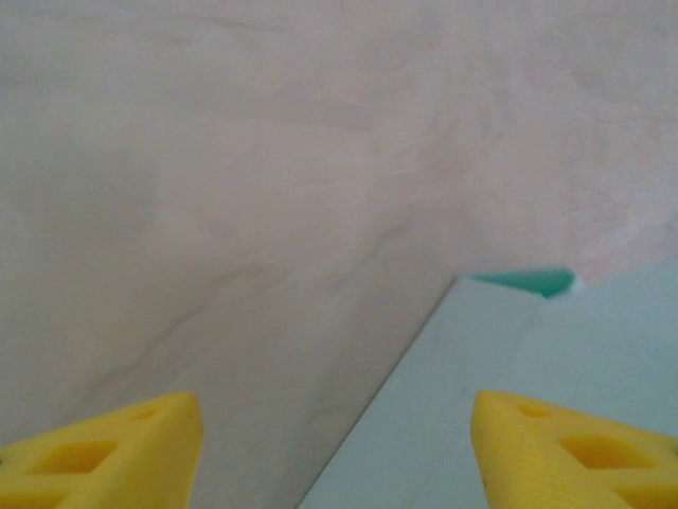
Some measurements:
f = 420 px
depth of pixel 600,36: 20 cm.
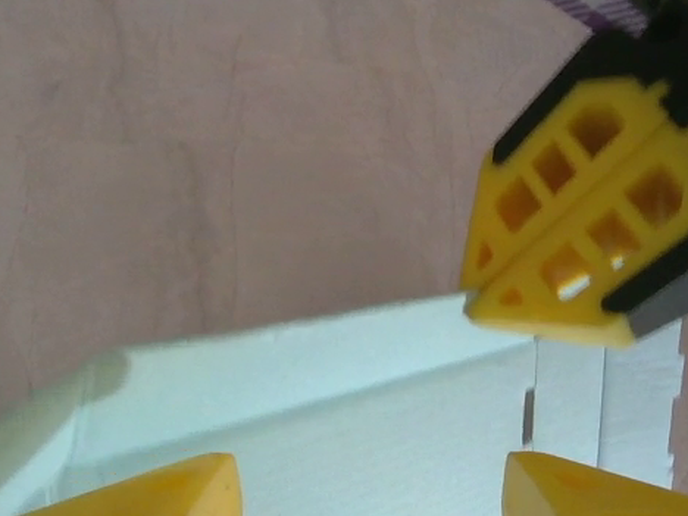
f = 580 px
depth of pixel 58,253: 20 cm.
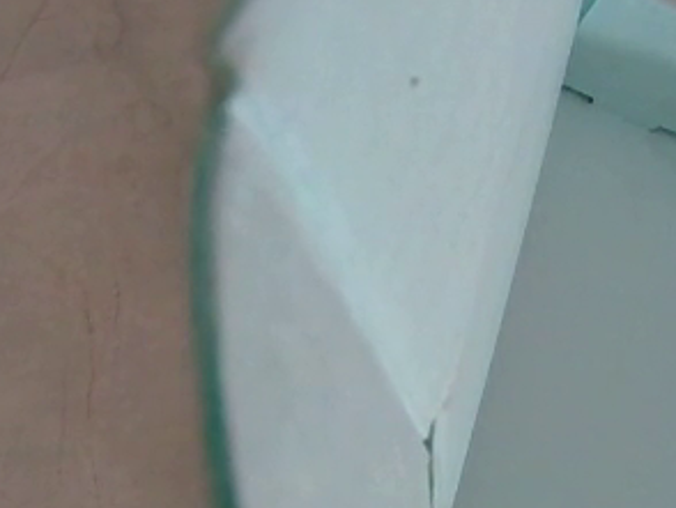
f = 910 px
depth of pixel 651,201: 24 cm.
